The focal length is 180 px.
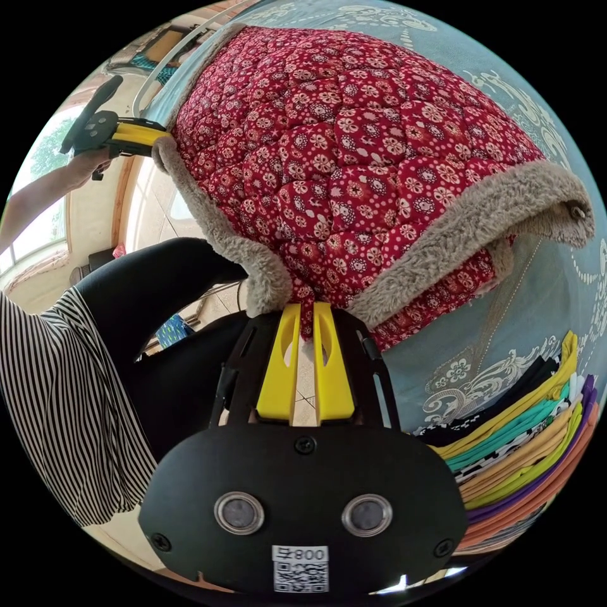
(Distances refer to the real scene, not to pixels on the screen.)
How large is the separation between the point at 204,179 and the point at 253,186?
0.239 feet

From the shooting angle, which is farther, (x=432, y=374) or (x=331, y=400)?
(x=432, y=374)

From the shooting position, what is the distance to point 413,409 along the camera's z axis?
211 mm

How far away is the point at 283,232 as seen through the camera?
0.154 m

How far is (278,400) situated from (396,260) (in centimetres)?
11.8

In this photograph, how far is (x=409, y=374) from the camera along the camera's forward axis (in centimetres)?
19.7

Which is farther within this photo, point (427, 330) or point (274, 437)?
point (427, 330)

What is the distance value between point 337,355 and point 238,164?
195 millimetres

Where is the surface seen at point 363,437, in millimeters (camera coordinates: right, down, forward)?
(18, 40, 46)

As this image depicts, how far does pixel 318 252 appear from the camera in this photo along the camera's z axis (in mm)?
149

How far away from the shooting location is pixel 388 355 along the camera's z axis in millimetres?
199

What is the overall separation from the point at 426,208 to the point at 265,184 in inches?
5.28

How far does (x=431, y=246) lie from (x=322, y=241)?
87mm

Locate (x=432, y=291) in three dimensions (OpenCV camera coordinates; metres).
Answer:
(0.104, -0.015, 0.124)

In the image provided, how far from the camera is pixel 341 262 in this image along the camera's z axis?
141mm

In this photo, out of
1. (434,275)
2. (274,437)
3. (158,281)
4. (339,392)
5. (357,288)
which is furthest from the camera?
(158,281)

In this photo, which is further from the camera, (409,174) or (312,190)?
(312,190)

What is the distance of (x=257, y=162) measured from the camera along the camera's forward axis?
12.6cm

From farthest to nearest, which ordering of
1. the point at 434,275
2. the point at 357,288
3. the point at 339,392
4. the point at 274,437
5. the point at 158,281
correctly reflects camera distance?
the point at 158,281 > the point at 357,288 > the point at 434,275 > the point at 339,392 > the point at 274,437

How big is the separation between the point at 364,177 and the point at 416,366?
0.689 ft

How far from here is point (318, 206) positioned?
0.420 ft

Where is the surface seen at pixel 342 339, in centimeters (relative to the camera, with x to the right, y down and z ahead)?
(1.9, 1.6, 9.0)

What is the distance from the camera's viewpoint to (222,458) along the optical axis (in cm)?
3.8
